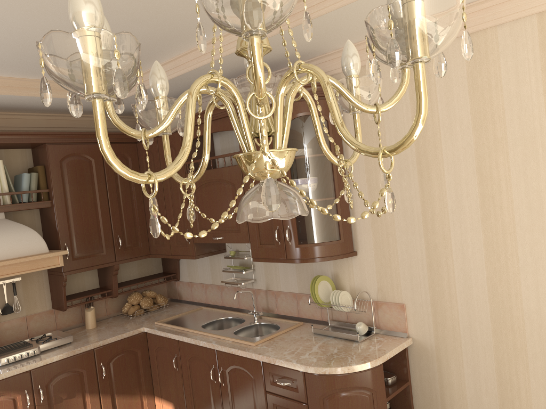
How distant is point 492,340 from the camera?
2.33 m

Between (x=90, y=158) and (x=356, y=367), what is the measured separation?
245 centimetres

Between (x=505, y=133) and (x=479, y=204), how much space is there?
35 cm

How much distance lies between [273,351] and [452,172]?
4.49ft

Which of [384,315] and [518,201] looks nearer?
[518,201]

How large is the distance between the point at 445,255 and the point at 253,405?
1.37m

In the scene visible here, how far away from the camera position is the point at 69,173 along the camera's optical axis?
3.44 metres

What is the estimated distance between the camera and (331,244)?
274 cm

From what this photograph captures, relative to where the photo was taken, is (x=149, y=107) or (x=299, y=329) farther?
(x=299, y=329)

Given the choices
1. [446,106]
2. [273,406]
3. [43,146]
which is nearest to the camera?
[446,106]

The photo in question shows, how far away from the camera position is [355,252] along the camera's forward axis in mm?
2820

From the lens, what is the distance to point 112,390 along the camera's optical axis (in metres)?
3.27

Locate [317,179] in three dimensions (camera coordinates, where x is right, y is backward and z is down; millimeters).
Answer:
(257, -2730, -143)

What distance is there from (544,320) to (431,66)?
4.37 feet

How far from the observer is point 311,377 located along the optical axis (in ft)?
7.83

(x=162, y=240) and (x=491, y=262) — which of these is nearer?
(x=491, y=262)

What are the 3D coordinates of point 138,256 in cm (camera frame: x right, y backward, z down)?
(-108, -380, 42)

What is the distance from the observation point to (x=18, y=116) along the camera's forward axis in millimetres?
3464

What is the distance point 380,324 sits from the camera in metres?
2.76

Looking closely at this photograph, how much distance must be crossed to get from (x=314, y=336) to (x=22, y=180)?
2.26m

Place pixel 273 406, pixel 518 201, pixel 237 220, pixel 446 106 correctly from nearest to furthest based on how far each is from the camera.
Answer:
pixel 237 220
pixel 518 201
pixel 446 106
pixel 273 406

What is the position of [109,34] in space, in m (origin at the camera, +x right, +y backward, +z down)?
(-0.15, -0.44, -0.16)

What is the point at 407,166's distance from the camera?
8.36 ft
